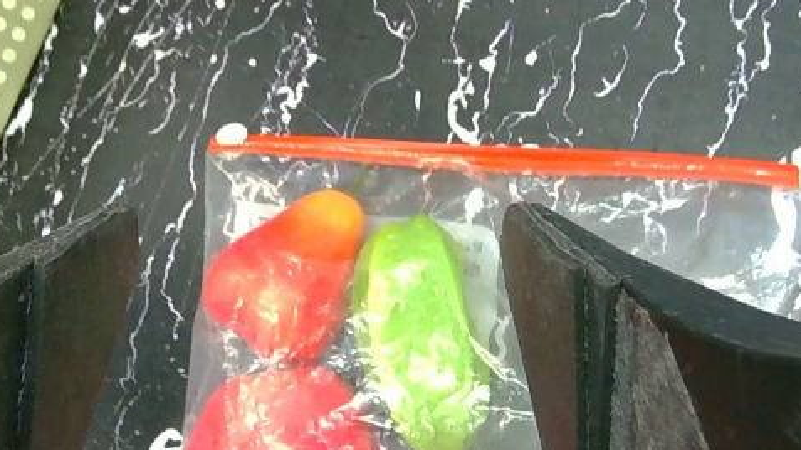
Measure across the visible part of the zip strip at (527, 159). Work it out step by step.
Real size ≈ 26.7 cm
Edge pixels: (212, 141), (797, 176)
Size in the image = √((797 − 212)² + (176 − 141)²) = 586 px
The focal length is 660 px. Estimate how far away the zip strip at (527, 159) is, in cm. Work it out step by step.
Distance from the camera = focal length × real size / size in the image = 660 × 26.7 / 586 = 30.1 cm
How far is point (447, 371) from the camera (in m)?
0.247
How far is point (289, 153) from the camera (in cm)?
33.7
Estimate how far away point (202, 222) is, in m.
0.359
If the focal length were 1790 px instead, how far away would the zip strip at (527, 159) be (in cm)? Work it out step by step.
Distance from the camera = focal length × real size / size in the image = 1790 × 26.7 / 586 = 81.6 cm
